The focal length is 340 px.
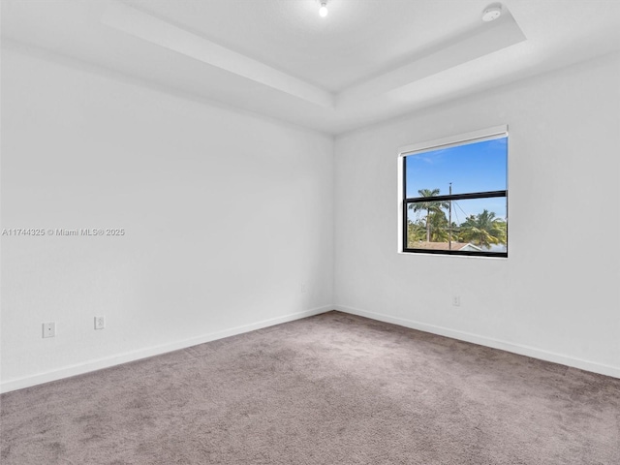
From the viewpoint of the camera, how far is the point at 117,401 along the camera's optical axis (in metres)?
2.32

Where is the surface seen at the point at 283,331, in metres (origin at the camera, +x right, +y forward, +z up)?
(-0.30, 3.90, -1.13)

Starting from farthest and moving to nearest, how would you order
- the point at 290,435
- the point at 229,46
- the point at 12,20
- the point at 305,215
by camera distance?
the point at 305,215, the point at 229,46, the point at 12,20, the point at 290,435

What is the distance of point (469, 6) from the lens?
2402 millimetres

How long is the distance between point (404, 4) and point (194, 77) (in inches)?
72.5

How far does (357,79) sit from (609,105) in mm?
2146

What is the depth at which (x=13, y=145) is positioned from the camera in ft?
8.20

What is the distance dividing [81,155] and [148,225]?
2.52 feet

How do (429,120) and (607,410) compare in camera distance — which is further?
(429,120)

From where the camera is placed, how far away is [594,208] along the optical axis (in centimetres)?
277

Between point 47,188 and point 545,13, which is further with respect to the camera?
point 47,188

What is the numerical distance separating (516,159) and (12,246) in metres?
4.25

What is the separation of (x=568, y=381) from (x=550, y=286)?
0.79 m

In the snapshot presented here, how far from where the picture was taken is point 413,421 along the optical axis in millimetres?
2062

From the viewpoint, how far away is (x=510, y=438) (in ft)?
6.26

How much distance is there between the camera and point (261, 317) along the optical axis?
4.04 metres

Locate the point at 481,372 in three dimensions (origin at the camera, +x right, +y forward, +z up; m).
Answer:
(1.39, 2.77, -1.13)

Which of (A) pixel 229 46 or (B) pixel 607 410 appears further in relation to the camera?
(A) pixel 229 46

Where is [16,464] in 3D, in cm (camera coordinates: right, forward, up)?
(-146, 171, -116)

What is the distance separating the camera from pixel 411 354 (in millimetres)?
3184

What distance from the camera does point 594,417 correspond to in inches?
83.4

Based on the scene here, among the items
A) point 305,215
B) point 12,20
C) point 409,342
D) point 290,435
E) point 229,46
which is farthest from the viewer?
point 305,215

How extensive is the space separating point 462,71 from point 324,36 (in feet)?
4.07
